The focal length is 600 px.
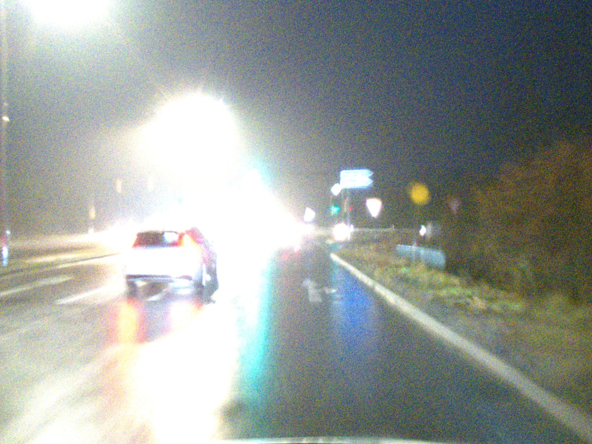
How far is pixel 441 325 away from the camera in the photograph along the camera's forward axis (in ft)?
28.6

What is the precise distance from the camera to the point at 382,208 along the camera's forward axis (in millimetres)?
48869

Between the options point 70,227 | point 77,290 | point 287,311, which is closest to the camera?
point 287,311

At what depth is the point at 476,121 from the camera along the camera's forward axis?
39.7 m

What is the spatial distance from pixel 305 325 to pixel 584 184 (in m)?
7.69

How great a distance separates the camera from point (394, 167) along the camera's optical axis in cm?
4845

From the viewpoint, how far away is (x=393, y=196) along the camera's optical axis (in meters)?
48.2

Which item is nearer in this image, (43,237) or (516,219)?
(516,219)

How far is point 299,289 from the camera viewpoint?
14.3 meters

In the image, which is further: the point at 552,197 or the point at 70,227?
the point at 70,227

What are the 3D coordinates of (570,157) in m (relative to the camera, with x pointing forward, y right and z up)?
(13.03, 6.03, 1.36)

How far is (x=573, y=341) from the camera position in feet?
21.7

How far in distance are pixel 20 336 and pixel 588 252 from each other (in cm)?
1137

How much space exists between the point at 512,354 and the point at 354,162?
140 feet

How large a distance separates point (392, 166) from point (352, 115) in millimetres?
5121

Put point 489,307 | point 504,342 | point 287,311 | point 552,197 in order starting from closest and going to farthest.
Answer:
point 504,342
point 489,307
point 287,311
point 552,197

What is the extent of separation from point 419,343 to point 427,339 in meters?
0.40

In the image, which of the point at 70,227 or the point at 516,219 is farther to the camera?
the point at 70,227

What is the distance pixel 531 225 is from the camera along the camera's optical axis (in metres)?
13.4

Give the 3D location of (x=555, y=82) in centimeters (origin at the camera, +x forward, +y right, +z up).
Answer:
(3230, 1415, 722)

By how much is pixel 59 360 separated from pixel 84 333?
1.37 meters

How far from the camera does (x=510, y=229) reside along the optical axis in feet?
48.3

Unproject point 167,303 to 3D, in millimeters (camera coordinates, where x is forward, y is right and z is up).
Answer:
(12200, -2607, -1571)
